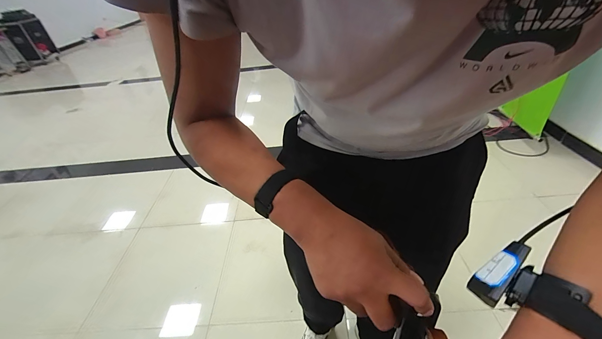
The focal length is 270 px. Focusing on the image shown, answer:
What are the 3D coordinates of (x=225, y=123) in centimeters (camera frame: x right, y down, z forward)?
(-11.0, -6.6, 38.7)

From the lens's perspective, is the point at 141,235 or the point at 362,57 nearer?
the point at 362,57

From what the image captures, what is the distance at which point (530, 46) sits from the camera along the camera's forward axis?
202 mm

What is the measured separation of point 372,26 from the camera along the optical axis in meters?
0.208

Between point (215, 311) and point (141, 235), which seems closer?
point (215, 311)

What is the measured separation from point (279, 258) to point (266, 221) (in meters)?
0.259

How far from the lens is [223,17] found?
24.8 centimetres

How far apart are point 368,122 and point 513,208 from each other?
2102mm

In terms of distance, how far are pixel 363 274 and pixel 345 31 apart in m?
0.232

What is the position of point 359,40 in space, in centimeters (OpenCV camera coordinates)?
(4.9, -10.7, 22.1)

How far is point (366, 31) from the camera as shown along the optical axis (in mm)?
213

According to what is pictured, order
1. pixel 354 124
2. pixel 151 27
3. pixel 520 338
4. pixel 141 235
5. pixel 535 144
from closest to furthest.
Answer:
pixel 520 338
pixel 151 27
pixel 354 124
pixel 141 235
pixel 535 144

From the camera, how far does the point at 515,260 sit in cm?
26.8

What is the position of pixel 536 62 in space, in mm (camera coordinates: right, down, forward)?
(187, -85, 212)

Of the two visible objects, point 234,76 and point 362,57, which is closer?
point 362,57

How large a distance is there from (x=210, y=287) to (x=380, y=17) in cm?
142.9

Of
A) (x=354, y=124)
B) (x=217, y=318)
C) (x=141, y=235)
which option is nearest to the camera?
(x=354, y=124)

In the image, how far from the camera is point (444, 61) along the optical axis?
24.0 centimetres

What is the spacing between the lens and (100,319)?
125.4 centimetres

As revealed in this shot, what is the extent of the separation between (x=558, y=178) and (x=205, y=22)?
2356mm

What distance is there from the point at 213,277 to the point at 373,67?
136.3 cm

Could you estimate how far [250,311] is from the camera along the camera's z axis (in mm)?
1175

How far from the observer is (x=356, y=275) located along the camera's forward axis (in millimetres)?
280
